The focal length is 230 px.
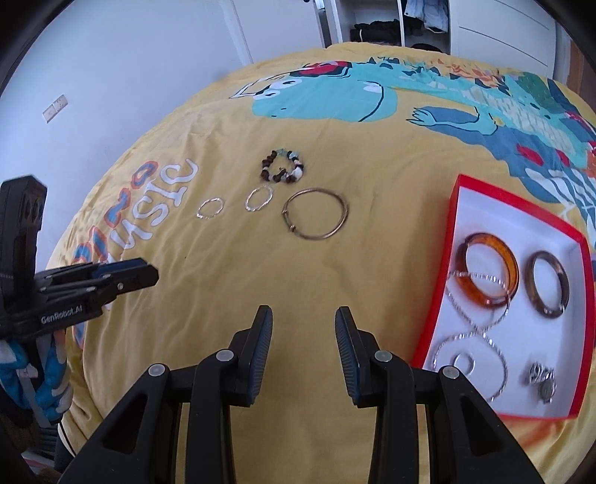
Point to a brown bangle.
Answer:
(547,283)

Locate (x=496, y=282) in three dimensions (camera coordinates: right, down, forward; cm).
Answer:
(17.8, 2.6, 15.5)

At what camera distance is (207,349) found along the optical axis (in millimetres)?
184

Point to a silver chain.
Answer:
(477, 333)

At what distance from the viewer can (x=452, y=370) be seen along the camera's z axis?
0.063 metres

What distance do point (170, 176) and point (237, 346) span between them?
15.03 inches

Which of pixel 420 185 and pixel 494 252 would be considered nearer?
pixel 494 252

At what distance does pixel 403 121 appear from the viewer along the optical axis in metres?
0.300

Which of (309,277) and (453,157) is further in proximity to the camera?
(453,157)

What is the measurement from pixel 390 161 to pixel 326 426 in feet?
0.943

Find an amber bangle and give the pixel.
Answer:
[488, 275]

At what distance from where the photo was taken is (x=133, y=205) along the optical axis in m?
0.332

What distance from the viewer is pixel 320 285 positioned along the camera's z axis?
20.0cm

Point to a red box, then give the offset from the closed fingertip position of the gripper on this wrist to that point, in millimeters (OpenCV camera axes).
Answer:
(452,238), offset (116, -49, 24)

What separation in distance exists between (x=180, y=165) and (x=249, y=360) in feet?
1.322

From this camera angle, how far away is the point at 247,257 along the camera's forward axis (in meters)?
0.231

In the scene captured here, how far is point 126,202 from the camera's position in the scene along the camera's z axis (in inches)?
13.67

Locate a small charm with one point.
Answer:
(542,376)

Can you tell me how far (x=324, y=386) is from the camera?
0.503 feet

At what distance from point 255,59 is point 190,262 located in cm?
238.4

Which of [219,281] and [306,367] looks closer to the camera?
[306,367]

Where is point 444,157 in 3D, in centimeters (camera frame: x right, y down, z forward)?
(18.5, -12.7, 24.1)
